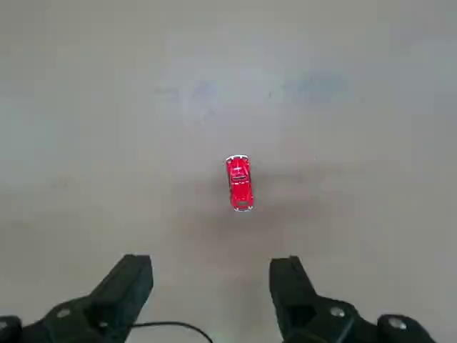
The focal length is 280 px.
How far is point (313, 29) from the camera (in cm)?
52.3
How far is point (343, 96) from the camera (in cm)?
54.2
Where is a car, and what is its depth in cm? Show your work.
Location: (240, 184)
Edges: (236, 155), (243, 211)
Size in pixels = √((243 − 236)² + (211 − 155)²) = 56 px
Physical size ≈ 11.4 cm
Depth = focal length × physical size ÷ size in pixels = 280 × 11.4 ÷ 56 = 57.0 cm
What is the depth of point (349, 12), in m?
0.517
